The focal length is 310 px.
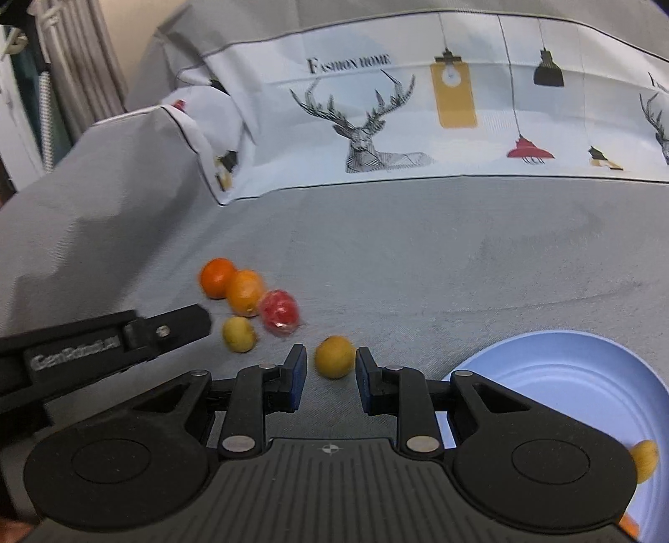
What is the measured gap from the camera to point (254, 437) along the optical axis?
6.0cm

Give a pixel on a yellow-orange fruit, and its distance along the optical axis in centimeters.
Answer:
(334,357), 19.3 centimeters

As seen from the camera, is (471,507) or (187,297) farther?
(187,297)

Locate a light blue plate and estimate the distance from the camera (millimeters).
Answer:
(586, 376), 144 millimeters

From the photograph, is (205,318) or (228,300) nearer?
(205,318)

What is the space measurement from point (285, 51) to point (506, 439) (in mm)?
539

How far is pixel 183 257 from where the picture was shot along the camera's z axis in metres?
0.339

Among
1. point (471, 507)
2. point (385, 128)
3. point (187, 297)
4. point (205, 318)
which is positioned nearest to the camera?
point (471, 507)

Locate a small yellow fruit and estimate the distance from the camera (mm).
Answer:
[238, 333], 220 mm

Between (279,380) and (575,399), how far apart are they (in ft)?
0.584

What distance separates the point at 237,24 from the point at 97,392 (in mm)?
558

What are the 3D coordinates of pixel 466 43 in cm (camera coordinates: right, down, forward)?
(20.4, -35.9, 33.9)

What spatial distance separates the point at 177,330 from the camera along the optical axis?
129mm

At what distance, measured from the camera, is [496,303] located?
0.712 ft

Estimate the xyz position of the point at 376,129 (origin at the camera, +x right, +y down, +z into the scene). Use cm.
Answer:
(6.9, -23.3, 44.2)

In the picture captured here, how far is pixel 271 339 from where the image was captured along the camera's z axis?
0.236 m

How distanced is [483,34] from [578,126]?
8.45 inches

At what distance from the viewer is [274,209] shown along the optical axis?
37.8 centimetres

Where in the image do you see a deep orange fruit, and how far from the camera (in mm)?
(216,277), 268 mm

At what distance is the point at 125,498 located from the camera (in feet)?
0.114

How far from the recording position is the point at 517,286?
222 mm
